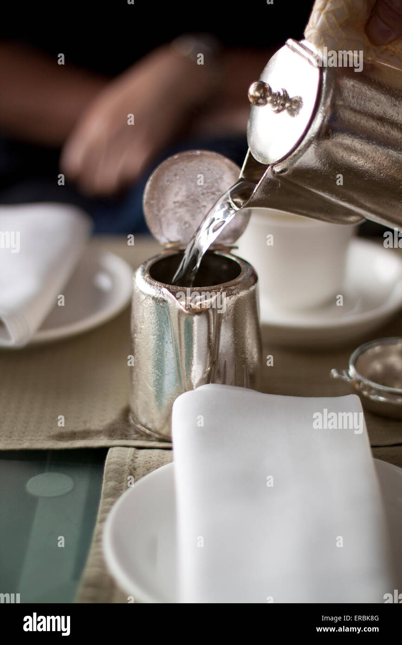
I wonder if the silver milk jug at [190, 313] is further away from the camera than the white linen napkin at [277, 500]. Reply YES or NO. YES.
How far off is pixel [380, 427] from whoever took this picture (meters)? 0.572
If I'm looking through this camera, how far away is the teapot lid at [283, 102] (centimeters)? 48.6
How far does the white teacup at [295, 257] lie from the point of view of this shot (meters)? 0.689
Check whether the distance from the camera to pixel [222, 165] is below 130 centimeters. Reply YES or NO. YES.
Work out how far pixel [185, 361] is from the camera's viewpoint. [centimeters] 52.9
